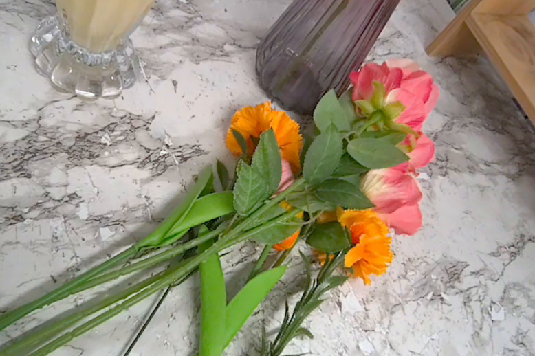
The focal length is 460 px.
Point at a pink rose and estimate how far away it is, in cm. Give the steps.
Position in the image: (392, 189)
Edges: (379, 170), (419, 229)
Apparent size = √((419 - 379)² + (229 - 170)²) = 71 px
True size ≈ 5.9 cm
Depth = focal length · true size / apparent size = 460 · 5.9 / 71 = 38.2 cm
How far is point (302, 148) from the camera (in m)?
0.41
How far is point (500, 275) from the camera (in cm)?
51.7
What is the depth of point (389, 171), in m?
0.39
